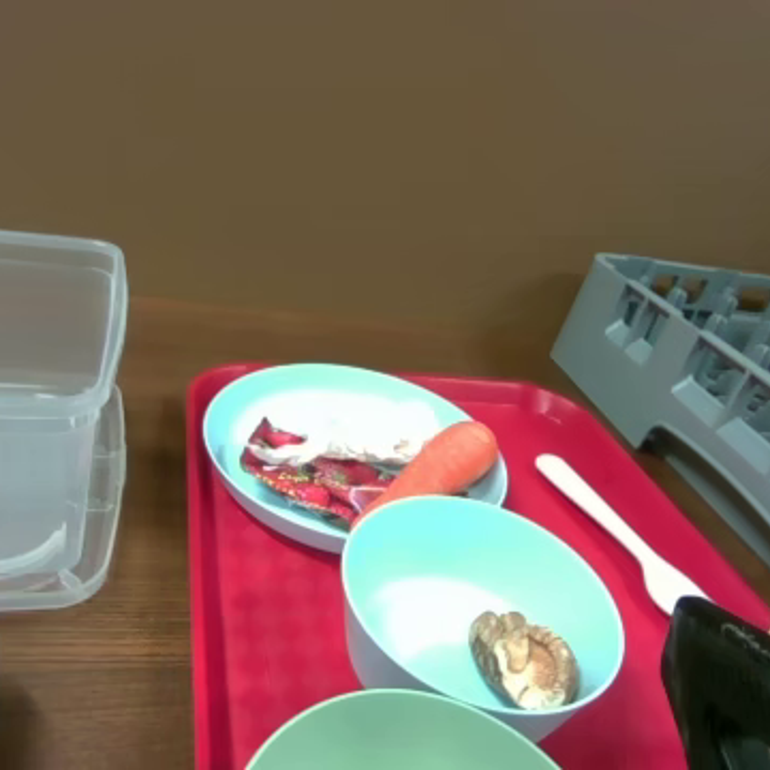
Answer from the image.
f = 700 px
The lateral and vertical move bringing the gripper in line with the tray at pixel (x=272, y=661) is 2.5 cm left and 16.6 cm down.
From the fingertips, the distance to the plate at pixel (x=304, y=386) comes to 39.0 cm.
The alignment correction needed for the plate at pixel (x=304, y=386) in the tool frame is 2.0 cm left and 14.0 cm down.
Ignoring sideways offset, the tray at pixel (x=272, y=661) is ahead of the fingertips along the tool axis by 14.5 cm.
